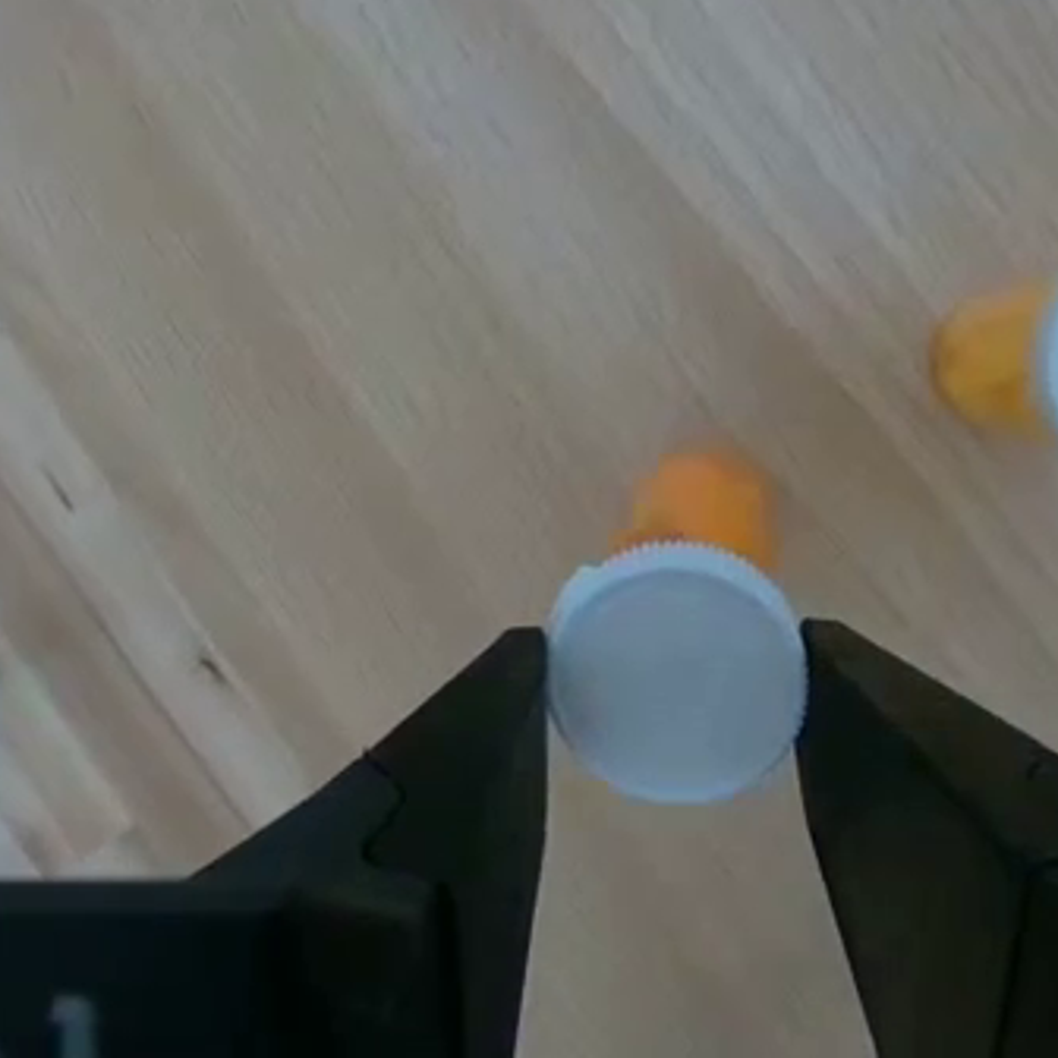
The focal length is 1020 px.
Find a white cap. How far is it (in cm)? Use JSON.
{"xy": [678, 675], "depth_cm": 10.2}
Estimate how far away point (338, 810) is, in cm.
6.5
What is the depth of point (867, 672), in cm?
9.0
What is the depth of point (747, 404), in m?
0.158
